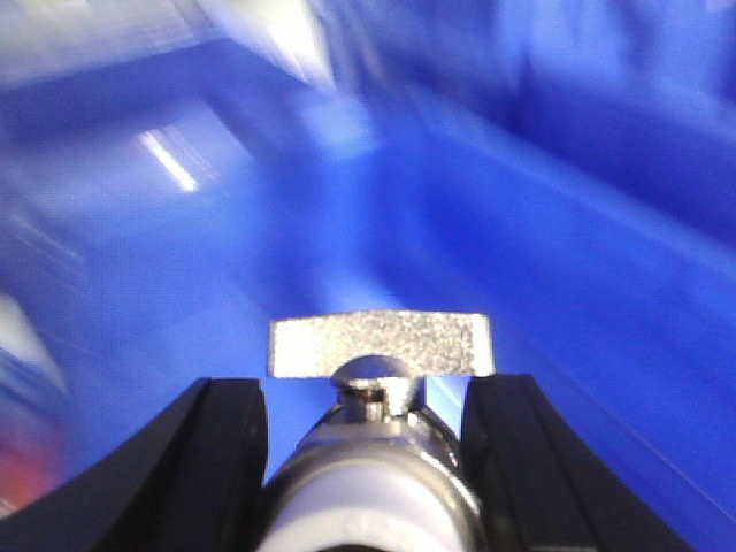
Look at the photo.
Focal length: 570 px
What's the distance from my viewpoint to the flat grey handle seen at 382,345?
4.2 inches

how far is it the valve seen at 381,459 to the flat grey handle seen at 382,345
0.8 inches

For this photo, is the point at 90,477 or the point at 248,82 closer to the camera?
the point at 90,477

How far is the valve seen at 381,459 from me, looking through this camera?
3.7 inches

